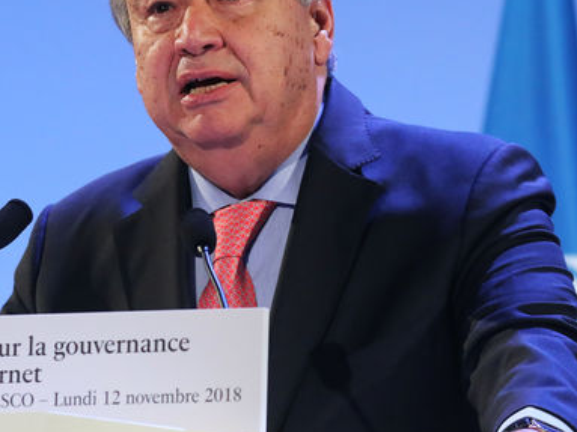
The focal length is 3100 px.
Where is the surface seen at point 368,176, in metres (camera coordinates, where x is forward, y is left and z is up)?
(5.04, -0.13, 0.06)

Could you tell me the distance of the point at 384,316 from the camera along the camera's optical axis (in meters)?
4.78

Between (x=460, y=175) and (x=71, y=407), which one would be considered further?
(x=460, y=175)

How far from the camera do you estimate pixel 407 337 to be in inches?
185

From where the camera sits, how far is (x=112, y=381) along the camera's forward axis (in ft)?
10.8

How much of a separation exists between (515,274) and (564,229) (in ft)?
9.03

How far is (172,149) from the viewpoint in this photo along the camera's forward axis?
5.51m

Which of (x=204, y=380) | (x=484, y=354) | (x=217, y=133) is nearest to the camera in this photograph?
(x=204, y=380)

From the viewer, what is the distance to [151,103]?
207 inches

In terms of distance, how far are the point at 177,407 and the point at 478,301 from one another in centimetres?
143

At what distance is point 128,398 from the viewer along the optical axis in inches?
130

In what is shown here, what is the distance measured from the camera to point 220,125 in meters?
5.13

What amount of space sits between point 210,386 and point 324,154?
6.22ft

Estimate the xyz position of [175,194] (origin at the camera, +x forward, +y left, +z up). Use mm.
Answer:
(5364, 195, 36)

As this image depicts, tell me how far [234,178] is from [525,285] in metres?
0.99

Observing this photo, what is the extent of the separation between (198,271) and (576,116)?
243 centimetres

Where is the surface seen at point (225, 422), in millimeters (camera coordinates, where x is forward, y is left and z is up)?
(3237, 66, -215)

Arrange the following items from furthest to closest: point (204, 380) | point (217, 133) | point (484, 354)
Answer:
point (217, 133)
point (484, 354)
point (204, 380)

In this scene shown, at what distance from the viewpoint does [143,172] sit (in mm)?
5666

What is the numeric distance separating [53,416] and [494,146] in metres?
2.18

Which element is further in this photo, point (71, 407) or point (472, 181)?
point (472, 181)

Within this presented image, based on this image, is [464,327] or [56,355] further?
[464,327]

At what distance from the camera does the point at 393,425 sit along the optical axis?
15.3 ft
